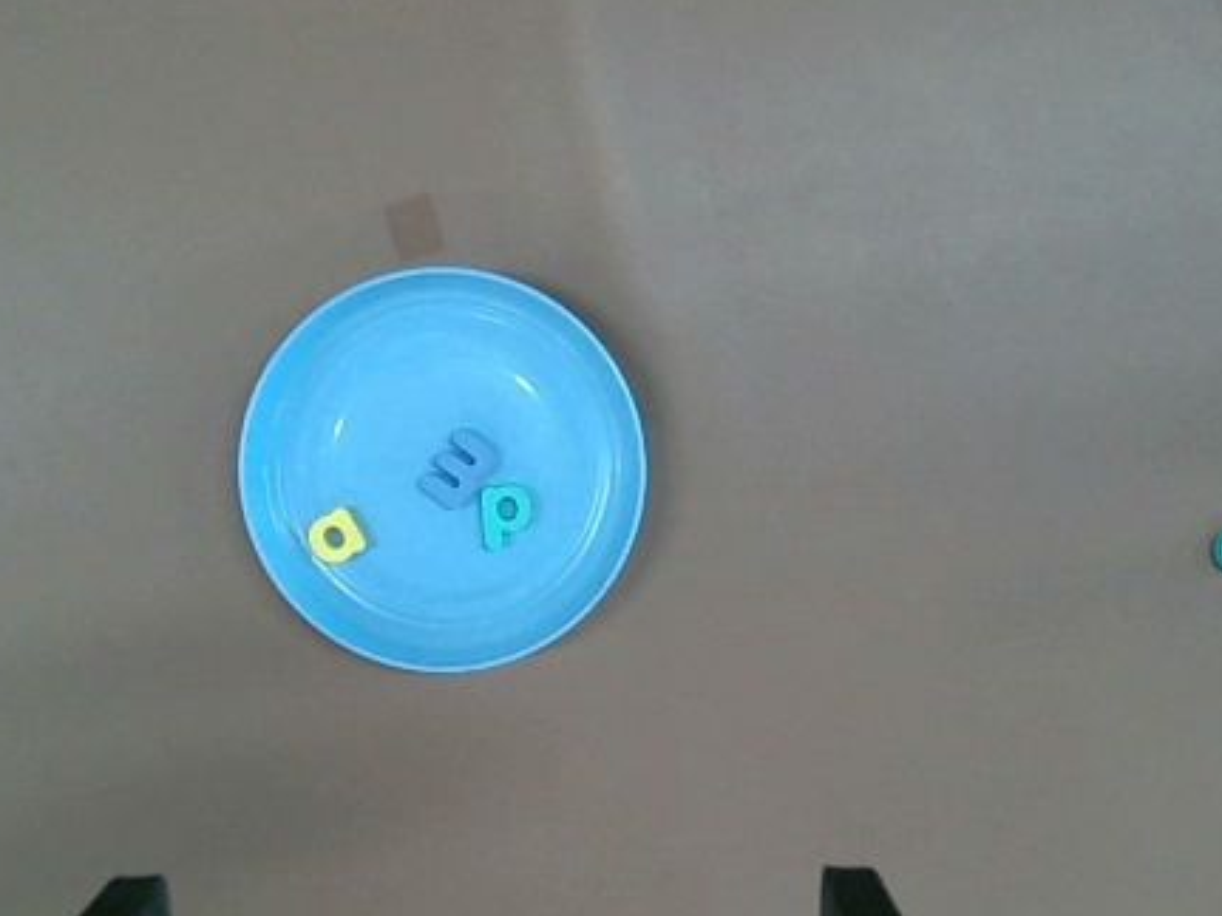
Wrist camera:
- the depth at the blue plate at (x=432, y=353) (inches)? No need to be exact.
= 22
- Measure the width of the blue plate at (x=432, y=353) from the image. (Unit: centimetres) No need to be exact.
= 20
